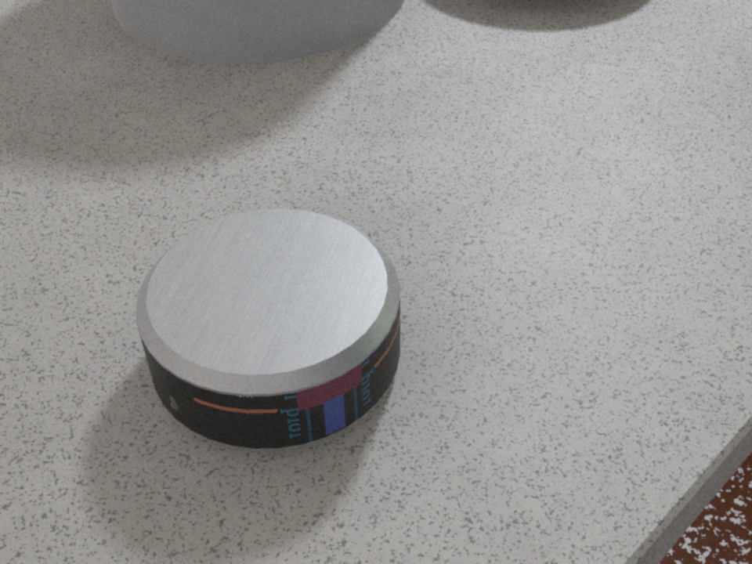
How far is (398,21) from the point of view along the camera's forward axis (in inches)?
19.63

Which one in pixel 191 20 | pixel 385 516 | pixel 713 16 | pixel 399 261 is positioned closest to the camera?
pixel 385 516

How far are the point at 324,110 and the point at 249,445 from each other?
0.646 ft

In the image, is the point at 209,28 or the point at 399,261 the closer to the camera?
the point at 399,261

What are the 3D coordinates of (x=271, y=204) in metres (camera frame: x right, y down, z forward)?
(-0.043, -0.032, 0.388)

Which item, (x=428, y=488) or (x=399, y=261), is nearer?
(x=428, y=488)

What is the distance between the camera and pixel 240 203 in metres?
0.389

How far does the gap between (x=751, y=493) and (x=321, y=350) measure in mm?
1252

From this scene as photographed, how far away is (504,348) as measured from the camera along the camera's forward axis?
327 millimetres

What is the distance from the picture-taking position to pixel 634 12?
0.501 m

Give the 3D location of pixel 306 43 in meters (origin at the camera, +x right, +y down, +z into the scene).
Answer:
(-0.035, -0.119, 0.468)

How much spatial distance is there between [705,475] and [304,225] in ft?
0.500

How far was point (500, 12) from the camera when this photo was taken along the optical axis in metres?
0.504

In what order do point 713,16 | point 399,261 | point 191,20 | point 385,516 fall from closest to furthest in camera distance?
1. point 385,516
2. point 399,261
3. point 191,20
4. point 713,16

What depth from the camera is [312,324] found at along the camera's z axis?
288 millimetres

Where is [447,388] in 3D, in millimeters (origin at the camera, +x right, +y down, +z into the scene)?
(24, 35, 314)

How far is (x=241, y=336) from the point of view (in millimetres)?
285

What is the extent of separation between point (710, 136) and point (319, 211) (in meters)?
0.178

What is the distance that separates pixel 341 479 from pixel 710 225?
185mm

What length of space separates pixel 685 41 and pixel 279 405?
31.6 cm

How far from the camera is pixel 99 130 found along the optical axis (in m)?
0.430

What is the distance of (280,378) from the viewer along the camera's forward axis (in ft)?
0.899
